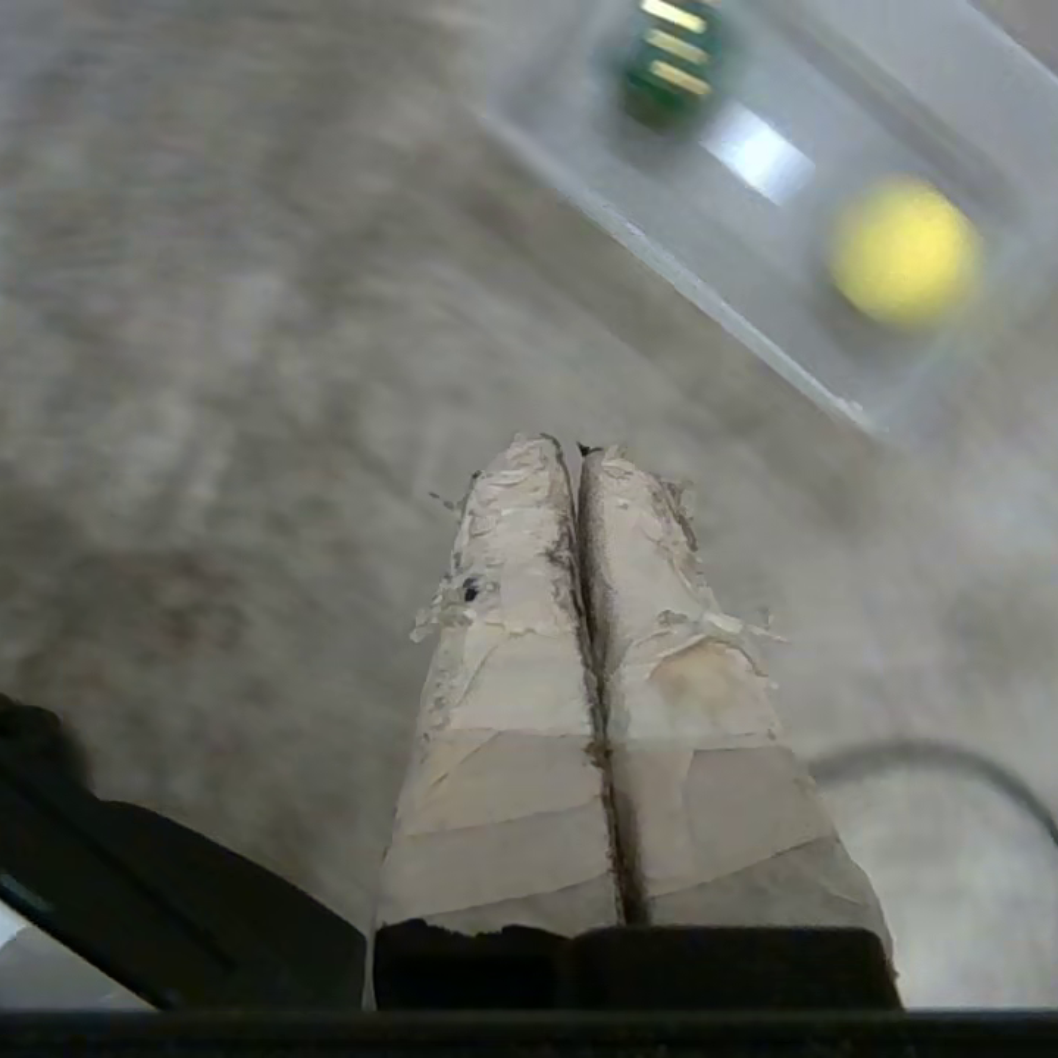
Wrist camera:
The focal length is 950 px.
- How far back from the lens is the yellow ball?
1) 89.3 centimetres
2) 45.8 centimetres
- 2
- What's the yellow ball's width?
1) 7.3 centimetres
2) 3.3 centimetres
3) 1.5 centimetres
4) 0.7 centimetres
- 1
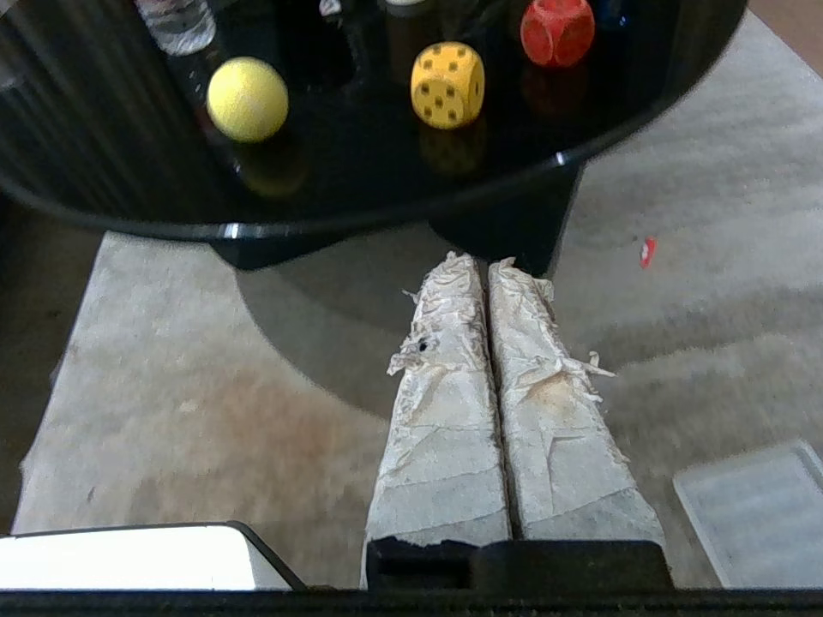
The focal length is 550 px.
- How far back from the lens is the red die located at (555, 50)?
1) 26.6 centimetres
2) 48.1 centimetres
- 2
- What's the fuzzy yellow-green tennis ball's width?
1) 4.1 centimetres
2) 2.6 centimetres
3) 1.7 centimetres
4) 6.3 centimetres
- 4
